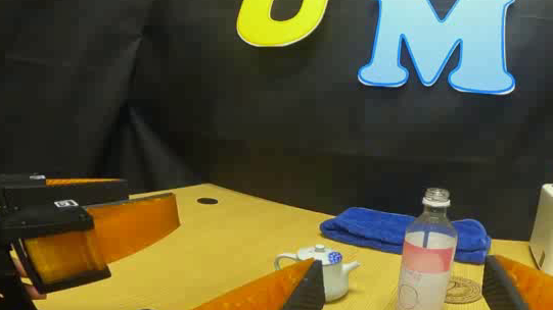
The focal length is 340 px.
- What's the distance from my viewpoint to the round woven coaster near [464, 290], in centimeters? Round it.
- Roughly 36 cm
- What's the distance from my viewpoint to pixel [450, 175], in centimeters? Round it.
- Roughly 59 cm
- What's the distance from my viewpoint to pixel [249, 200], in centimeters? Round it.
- Roughly 84 cm
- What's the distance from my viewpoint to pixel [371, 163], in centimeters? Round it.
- Roughly 68 cm
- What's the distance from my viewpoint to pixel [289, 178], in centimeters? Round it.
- Roughly 80 cm
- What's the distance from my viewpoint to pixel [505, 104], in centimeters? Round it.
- Roughly 52 cm
